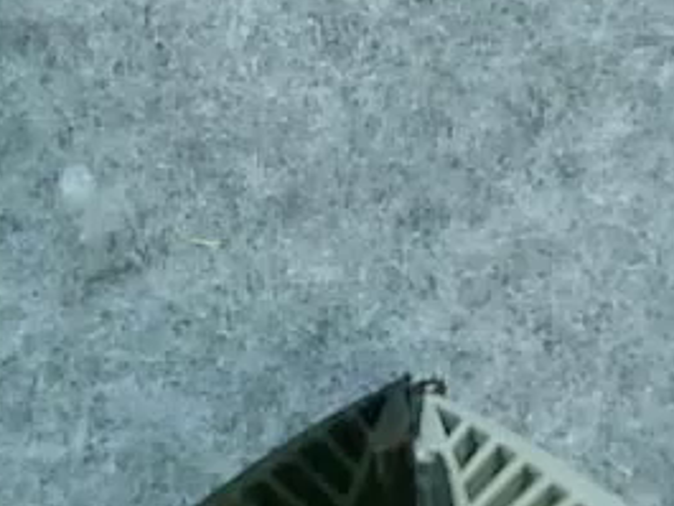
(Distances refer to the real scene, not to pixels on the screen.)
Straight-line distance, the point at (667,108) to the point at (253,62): 0.052 metres.
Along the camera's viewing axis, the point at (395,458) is 0.116 metres out.
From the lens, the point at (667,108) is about 0.129 metres away.
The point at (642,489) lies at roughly 0.129 metres from the camera.
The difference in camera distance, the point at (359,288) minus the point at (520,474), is 0.035 metres.
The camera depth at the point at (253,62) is 0.147 metres.
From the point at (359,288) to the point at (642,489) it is 0.041 metres.
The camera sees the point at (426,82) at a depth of 0.139 metres.
